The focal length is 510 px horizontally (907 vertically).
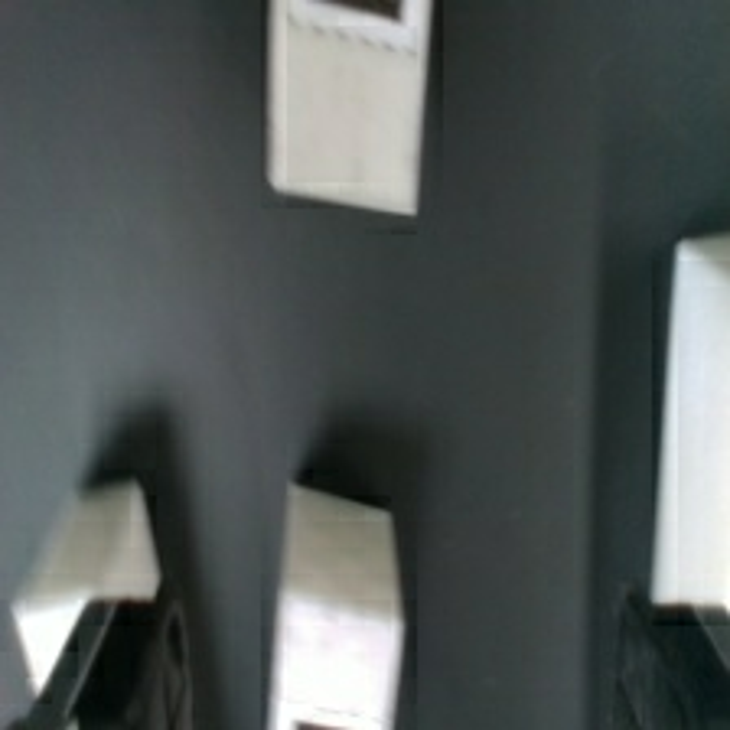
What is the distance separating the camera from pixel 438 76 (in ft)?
0.43

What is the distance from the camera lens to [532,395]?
150 mm

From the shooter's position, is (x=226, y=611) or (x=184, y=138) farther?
(x=226, y=611)

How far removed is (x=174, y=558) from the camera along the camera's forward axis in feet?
0.51

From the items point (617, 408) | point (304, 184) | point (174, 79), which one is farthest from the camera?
point (617, 408)

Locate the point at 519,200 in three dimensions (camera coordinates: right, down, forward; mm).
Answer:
(40, -24, 138)

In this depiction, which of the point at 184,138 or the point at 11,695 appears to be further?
the point at 11,695

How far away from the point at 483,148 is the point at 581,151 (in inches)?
1.03

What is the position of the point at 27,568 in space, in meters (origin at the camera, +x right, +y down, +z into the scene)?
(-0.102, 0.035, 0.154)

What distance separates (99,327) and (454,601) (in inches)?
4.47

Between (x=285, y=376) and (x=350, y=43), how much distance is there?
0.207 feet

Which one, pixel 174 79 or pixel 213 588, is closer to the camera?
pixel 174 79

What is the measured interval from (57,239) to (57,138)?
1.5 centimetres

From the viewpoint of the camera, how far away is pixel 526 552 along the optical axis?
0.529ft

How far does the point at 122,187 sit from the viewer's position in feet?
0.44

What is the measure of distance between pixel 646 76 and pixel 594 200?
0.02 m

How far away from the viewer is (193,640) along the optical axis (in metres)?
0.16

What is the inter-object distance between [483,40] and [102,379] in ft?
0.37

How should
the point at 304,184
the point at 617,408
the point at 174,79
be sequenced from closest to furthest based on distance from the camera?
the point at 304,184
the point at 174,79
the point at 617,408

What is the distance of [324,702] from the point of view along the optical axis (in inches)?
5.25

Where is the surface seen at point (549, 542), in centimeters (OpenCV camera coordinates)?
(5.6, 3.2, 16.1)

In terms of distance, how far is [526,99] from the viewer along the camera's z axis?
5.23 inches

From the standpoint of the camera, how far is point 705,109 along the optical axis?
136mm
